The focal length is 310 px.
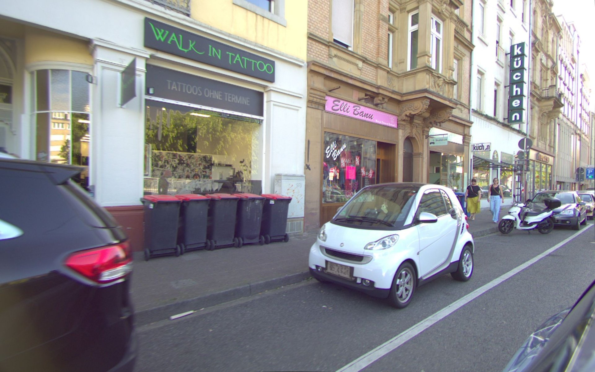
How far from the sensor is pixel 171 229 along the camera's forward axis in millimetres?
5325

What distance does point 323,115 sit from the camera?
876cm

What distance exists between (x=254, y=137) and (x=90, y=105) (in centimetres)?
365

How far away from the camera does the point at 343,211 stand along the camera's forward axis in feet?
16.3

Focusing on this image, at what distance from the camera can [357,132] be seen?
975cm

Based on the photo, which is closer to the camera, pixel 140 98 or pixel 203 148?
pixel 140 98

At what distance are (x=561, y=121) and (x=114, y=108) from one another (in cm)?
4057

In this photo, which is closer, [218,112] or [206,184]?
[218,112]

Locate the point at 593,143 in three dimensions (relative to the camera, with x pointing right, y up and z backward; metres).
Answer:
(47.49, 5.92, -48.66)

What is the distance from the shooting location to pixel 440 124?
13432 mm

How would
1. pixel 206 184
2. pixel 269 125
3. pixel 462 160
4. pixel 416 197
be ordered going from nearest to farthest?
pixel 416 197 → pixel 269 125 → pixel 206 184 → pixel 462 160

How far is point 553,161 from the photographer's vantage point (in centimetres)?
2877

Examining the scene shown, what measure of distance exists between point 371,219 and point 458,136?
42.3ft

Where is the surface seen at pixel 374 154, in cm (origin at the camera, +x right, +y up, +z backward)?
(308, 104, -1171)

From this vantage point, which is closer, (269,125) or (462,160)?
(269,125)

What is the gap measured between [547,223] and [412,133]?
5378 millimetres

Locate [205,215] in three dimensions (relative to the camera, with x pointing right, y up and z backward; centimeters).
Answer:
(-167, -61, -583)

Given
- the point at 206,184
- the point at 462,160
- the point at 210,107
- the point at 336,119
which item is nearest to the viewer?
the point at 210,107

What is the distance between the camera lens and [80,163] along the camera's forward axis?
1902mm

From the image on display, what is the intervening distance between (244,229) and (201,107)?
272cm

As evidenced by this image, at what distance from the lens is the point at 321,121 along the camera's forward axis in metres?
8.70

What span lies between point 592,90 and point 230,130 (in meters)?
62.4

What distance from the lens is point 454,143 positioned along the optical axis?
47.5 feet
